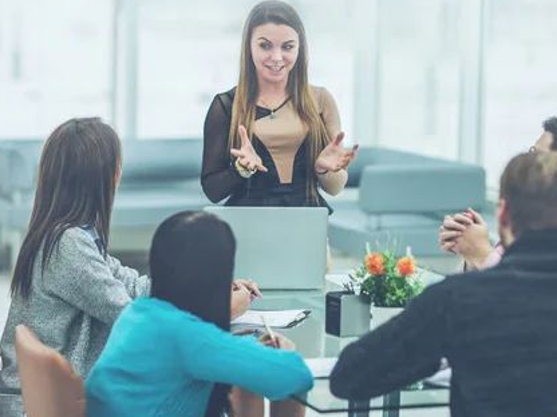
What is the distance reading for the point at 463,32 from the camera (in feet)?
27.4

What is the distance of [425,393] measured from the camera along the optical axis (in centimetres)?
254

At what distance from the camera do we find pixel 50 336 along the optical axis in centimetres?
308

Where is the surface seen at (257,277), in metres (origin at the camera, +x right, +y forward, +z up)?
(-0.06, 3.41, -0.19)

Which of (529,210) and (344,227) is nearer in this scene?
(529,210)

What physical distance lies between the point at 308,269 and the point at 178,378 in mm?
957

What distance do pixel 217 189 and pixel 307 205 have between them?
0.94ft

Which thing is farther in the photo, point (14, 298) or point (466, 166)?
point (466, 166)

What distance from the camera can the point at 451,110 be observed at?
8.63m

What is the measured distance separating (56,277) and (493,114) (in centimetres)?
542

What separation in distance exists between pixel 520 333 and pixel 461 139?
252 inches

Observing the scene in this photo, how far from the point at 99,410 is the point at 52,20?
267 inches

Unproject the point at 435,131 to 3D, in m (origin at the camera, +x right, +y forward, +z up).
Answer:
(1.15, 8.90, 0.56)

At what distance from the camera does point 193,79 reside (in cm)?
949

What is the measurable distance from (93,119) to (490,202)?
5.27 m

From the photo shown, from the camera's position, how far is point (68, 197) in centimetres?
308

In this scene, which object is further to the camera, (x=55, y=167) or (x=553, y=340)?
(x=55, y=167)

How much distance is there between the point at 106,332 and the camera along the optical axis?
10.3 ft

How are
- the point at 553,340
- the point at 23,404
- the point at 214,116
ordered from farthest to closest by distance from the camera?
the point at 214,116 → the point at 23,404 → the point at 553,340

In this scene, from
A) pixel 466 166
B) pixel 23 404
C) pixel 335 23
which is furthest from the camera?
pixel 335 23

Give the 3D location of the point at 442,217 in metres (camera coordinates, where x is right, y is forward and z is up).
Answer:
(1.04, 7.72, -0.06)

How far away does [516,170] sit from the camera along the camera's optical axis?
7.35 feet

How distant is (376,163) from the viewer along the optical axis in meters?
8.58
